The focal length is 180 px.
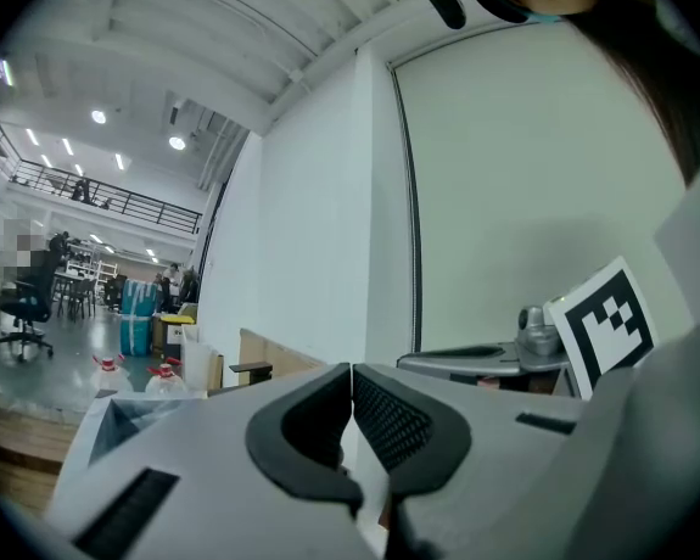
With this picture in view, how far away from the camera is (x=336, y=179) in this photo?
0.53 metres

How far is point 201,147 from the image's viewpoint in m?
3.77

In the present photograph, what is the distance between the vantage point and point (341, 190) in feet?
1.56

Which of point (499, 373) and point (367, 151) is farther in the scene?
point (367, 151)

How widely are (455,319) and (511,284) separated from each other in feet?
0.57

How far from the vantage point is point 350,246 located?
41.4cm

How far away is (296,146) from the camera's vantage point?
2.774 feet

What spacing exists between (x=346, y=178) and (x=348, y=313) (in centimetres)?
36.3

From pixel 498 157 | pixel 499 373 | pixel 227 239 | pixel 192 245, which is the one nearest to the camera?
pixel 499 373

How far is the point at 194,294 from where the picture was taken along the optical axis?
3600 millimetres

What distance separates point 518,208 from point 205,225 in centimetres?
667.8

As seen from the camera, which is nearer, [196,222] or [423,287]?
[423,287]

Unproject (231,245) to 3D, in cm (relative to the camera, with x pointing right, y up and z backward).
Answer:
(-89.4, 25.9, -123.8)

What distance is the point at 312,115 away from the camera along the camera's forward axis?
84.4cm

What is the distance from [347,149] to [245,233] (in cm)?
86.3

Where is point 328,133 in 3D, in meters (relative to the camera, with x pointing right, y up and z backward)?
(-0.098, 0.642, -0.668)

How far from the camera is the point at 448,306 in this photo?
468 millimetres

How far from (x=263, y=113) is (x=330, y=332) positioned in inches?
79.20

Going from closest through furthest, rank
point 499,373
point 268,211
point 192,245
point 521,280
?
point 499,373 → point 521,280 → point 268,211 → point 192,245

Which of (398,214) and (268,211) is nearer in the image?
(398,214)

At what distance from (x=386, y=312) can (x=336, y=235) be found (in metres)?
0.23

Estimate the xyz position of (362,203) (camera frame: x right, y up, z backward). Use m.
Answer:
(0.028, 0.180, -0.411)

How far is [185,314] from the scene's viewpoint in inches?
82.16
